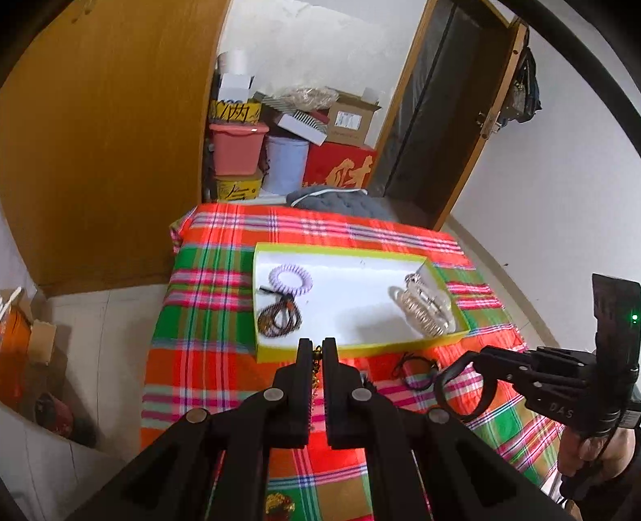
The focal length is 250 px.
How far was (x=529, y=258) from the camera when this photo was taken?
1347mm

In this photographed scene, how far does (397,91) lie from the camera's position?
113.3 centimetres

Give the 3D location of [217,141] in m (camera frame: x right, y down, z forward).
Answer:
(-0.371, -0.438, 0.781)

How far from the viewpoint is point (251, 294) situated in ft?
0.96

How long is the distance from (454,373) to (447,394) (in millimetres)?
113

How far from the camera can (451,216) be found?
199.3 cm

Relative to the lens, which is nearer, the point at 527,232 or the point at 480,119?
the point at 480,119

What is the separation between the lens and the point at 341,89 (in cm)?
99.2

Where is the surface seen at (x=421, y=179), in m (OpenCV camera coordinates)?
(0.910, -0.740, 2.042)

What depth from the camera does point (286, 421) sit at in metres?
0.06

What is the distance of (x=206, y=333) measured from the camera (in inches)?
9.27

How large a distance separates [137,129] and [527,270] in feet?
7.30

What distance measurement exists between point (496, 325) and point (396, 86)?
1327 mm

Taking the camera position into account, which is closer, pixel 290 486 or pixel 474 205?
pixel 290 486

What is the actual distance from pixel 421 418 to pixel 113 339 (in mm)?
938

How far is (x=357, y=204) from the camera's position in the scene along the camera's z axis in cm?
103.1

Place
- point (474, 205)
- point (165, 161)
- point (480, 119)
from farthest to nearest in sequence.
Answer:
point (474, 205), point (480, 119), point (165, 161)
